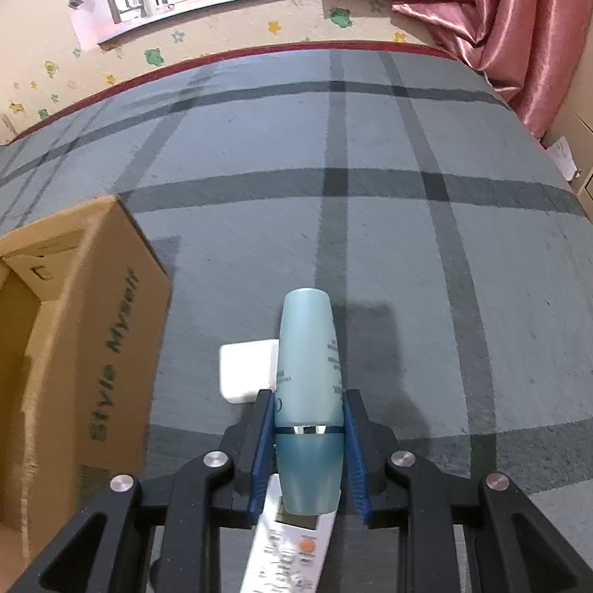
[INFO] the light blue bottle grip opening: 1.0 inches.
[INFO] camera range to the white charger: 8.7 inches.
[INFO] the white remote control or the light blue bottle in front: The light blue bottle.
